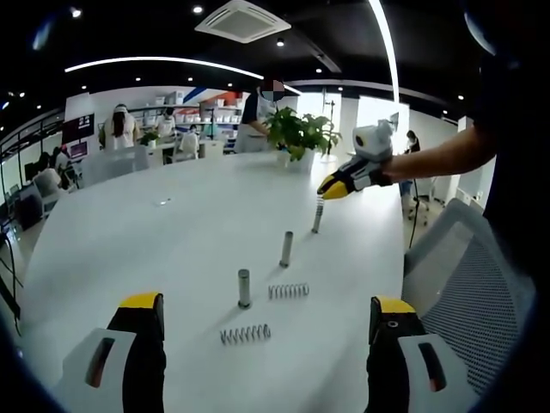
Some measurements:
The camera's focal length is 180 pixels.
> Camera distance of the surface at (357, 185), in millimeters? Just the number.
304
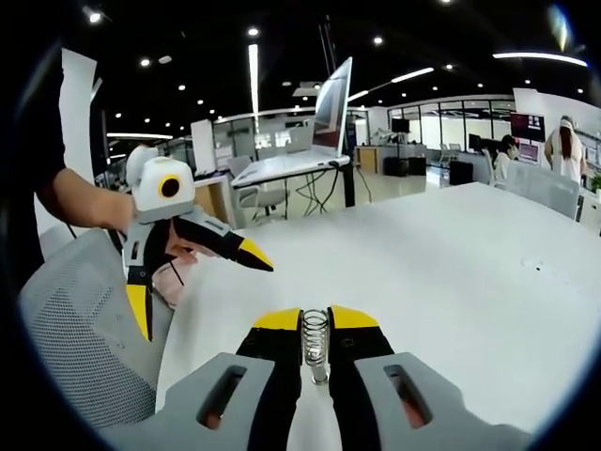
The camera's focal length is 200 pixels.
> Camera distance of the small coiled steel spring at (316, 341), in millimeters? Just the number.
101
